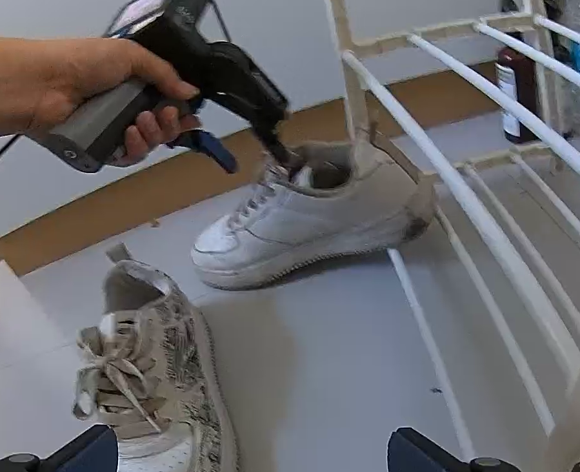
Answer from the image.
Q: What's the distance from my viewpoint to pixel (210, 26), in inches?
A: 22.5 in
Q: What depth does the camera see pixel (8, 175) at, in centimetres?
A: 61.8 cm
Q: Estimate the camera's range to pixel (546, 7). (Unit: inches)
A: 19.8 in
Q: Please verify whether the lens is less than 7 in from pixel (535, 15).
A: no
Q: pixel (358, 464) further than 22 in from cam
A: no
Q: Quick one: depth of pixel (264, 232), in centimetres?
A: 47.1 cm
